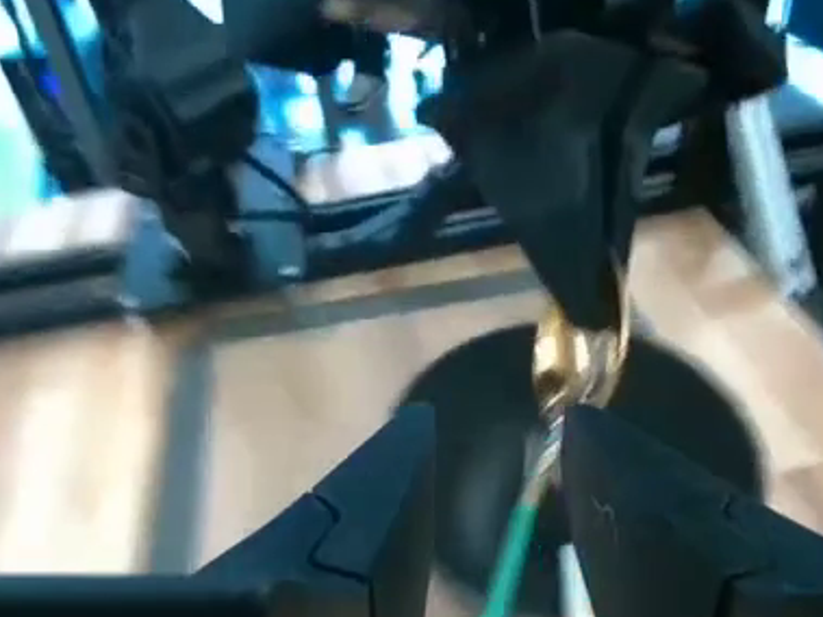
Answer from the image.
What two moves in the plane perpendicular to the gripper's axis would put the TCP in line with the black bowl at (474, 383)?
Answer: Right 0.6 cm, down 9.2 cm.
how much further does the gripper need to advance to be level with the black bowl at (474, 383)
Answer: Approx. 21.5 cm.
